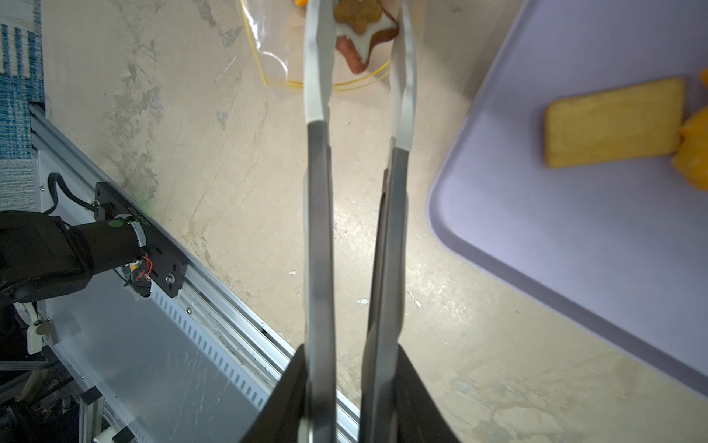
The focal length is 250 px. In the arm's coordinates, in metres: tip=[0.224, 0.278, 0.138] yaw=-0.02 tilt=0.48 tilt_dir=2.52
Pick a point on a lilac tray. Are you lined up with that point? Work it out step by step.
Lilac tray: at (593, 236)
Spot straight below the gripper: (412, 255)
Offset right in the image ≈ 0.113 m
Offset up in the image ≈ 0.028 m
Image right, in the arm's axes = (cos(yaw), sin(yaw)) = (cos(-0.02), sin(-0.02)) = (1.000, -0.020)
Image up, in the arm's axes = (-sin(yaw), cos(yaw)) = (0.020, 1.000)
Move = offset right * image right + offset up * image up = 0.113 * (1.000, -0.020) + 0.028 * (0.020, 1.000) = (0.114, 0.026) m
Target = tip + move = (0.224, 0.278) + (0.114, 0.026) = (0.338, 0.304) m
Distance to move = sqrt(0.114^2 + 0.026^2) = 0.117 m
Lined up (within 0.02 m)? 0.117 >= 0.02, so no
